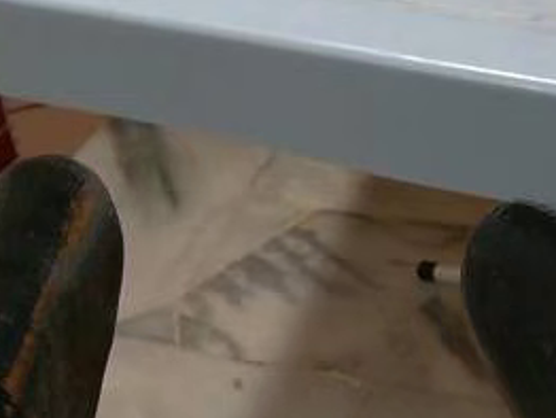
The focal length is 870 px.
Q: Where along the depth axis is the spot at pixel (433,300), counting from the camera, in mm? Reply in plain English.
A: 1166 mm or so.
Q: camera to the spot at pixel (68,28) distance pls
Use mm. Reply in plain English.
A: The depth is 301 mm.
Q: What's the range from the camera to the spot at pixel (219,117), in mm? Reply in plain English.
A: It's about 299 mm away.
Q: Less than 130 mm from the camera: is that where the spot at pixel (293,41) is?
A: no
Q: camera to the spot at pixel (372,51) distance pls
Use mm. Reply in plain English.
A: The depth is 267 mm.
Q: Determine the distance from the spot at pixel (219,117) to the spot at pixel (41,334). Use mm. Reply in plain English.
A: Estimated: 234 mm.
Q: Tell me the depth offset from the spot at pixel (41,334) to the spot at pixel (310,39). Use mm. Reply in plain English.
A: The gap is 205 mm.
